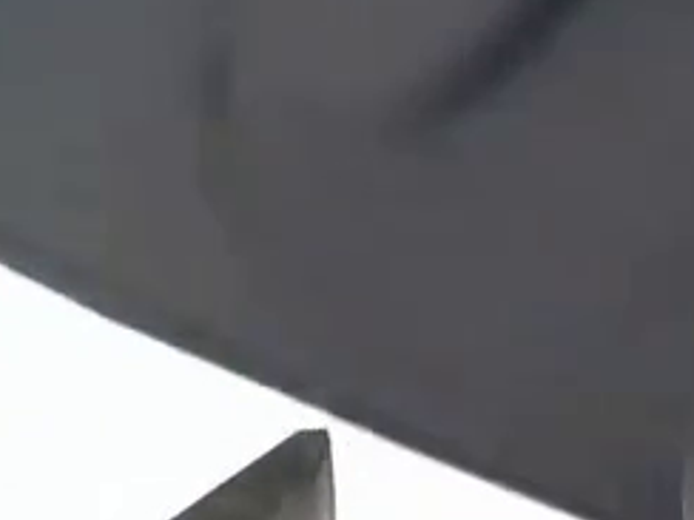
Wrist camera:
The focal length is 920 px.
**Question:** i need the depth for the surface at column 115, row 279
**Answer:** 16.3cm

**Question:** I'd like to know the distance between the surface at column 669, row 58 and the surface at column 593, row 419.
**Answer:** 5.8cm

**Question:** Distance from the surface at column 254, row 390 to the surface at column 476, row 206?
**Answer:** 4.7cm

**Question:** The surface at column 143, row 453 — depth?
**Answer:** 15.4cm

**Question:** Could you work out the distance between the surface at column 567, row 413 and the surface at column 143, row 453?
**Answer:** 7.0cm

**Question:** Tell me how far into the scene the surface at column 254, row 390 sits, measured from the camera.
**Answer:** 15.1cm

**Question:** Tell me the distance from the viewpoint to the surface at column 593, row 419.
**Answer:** 13.5cm

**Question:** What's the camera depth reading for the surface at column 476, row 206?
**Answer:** 14.8cm

